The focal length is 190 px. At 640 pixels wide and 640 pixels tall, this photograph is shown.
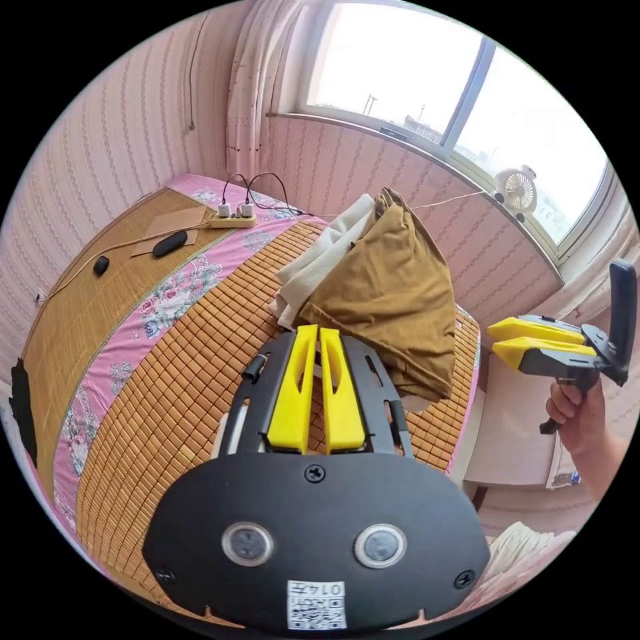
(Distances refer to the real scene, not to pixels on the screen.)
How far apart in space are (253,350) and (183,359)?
0.666 feet

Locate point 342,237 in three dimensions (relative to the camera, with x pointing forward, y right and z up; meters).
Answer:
(0.261, 0.029, 0.132)

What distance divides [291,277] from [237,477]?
223 mm

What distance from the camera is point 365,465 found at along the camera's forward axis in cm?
4.8

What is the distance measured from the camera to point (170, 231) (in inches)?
24.53

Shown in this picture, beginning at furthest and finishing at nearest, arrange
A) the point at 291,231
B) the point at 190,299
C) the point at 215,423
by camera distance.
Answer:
the point at 291,231 > the point at 190,299 > the point at 215,423

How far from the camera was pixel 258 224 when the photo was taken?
2.370 feet

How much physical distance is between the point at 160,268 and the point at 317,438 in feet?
2.597

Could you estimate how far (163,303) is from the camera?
47.8 cm

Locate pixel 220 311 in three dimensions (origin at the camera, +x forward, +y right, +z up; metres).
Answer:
(0.507, -0.304, 0.045)

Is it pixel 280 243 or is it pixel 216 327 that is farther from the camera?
pixel 280 243

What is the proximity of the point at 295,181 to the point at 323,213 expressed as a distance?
37.8 centimetres

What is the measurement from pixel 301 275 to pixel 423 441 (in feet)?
1.727

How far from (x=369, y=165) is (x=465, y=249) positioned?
797 millimetres

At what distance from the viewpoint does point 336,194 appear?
3.807ft

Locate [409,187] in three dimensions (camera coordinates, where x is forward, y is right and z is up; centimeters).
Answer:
(86.8, 52.1, 83.4)

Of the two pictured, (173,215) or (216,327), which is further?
(173,215)

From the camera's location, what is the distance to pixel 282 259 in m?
0.645

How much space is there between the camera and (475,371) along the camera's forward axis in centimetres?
55.5

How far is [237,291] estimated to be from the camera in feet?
1.801

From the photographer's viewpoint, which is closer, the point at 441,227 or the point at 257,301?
the point at 257,301

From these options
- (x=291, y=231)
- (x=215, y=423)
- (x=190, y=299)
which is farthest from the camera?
(x=291, y=231)

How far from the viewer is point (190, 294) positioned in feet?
1.689
